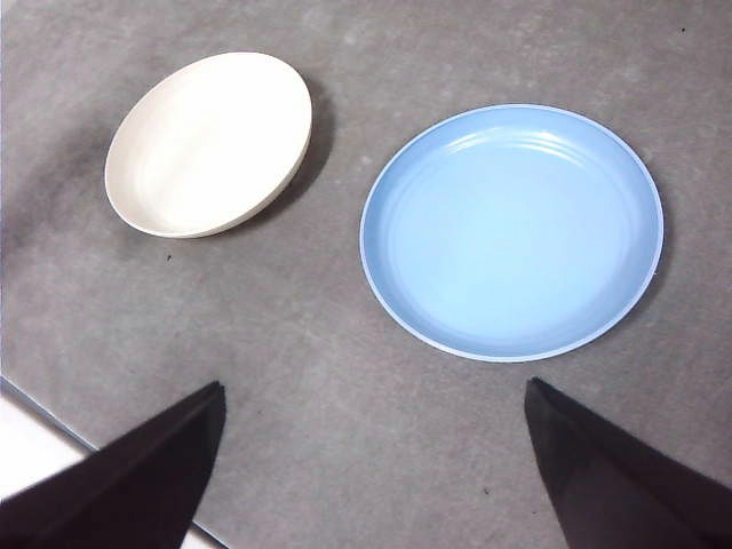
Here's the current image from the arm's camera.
If this photo were printed as a transparency, would the white plate located at column 212, row 143 appear on the right or left when viewed face-up?
Answer:
Left
Suppose someone pokes the white plate located at column 212, row 143 so it slides right in the picture; does it go away from the centre or toward the centre of the frame?
Answer:
Toward the centre
